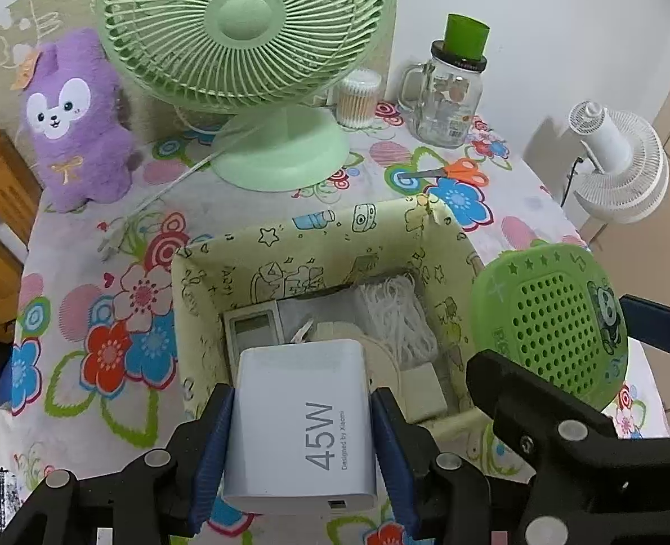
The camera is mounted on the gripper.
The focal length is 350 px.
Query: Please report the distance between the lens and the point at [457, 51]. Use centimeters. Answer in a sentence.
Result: From the viewpoint of this photo, the point at [457, 51] is 33.4cm away.
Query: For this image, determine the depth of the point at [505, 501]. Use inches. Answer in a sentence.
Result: Seen from the camera, the point at [505, 501] lies at a depth of 2.3in.
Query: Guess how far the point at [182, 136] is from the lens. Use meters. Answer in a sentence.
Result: The camera sees the point at [182, 136] at a depth of 0.428m.
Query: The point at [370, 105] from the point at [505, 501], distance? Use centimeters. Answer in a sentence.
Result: In the real scene, the point at [370, 105] and the point at [505, 501] are separated by 46.3cm, point to point.
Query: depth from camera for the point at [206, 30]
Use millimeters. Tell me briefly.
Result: The point at [206, 30] sits 176mm from the camera.
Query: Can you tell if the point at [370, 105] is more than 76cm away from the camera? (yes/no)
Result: no
